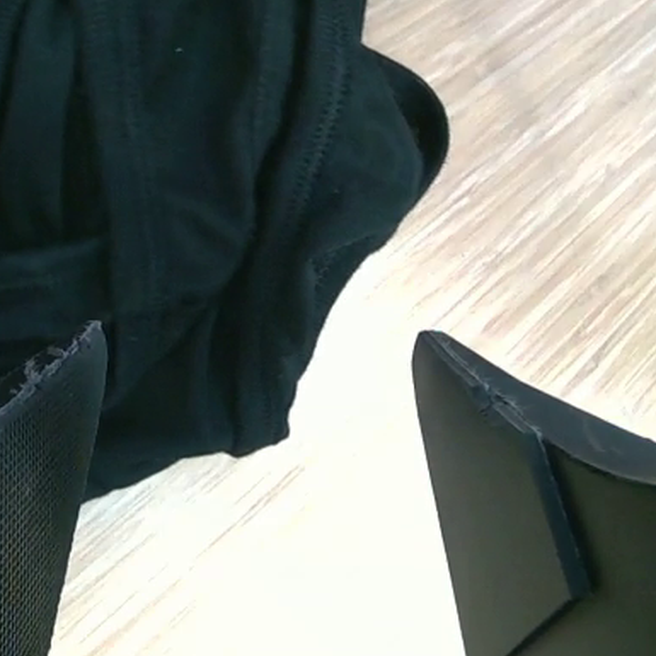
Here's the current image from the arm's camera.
The gripper must shift which way to line up with the black cloth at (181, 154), left or right?
Answer: Left.
How much does the wrist need to advance for the fingertips to be even with the black cloth (cm)?
Answer: 5.2 cm.
